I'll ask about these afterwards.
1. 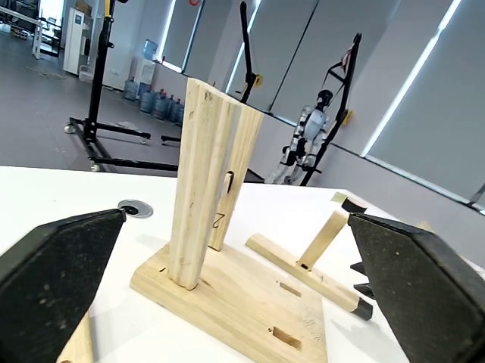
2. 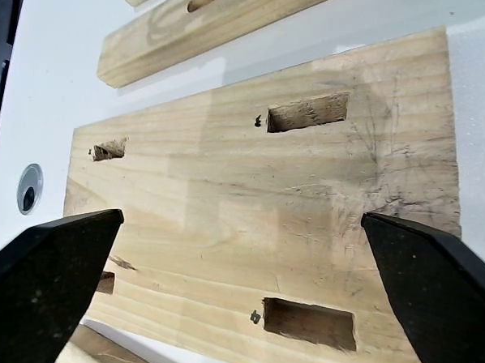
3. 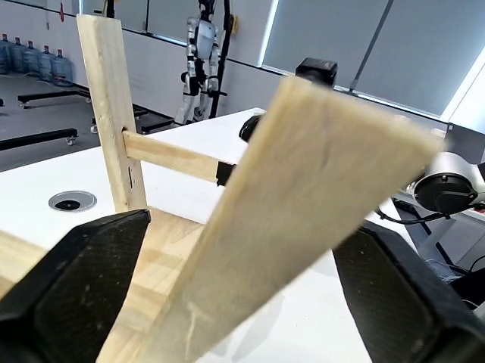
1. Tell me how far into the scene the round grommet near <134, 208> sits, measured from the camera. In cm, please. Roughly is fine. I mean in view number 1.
40
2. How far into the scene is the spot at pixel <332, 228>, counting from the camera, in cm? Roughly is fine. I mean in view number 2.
10
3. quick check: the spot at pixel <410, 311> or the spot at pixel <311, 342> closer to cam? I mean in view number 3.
spot at pixel <410, 311>
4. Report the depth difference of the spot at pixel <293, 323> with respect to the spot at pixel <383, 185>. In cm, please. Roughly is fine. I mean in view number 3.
20
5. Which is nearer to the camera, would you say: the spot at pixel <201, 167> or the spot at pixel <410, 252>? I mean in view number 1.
spot at pixel <410, 252>
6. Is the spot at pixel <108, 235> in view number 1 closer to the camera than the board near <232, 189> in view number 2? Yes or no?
Yes.
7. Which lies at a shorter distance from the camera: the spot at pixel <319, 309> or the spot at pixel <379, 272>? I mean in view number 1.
spot at pixel <379, 272>
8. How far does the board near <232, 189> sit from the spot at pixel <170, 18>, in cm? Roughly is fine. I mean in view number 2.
13
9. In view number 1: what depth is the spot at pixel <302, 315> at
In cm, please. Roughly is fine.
30
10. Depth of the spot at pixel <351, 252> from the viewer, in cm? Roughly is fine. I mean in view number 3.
7
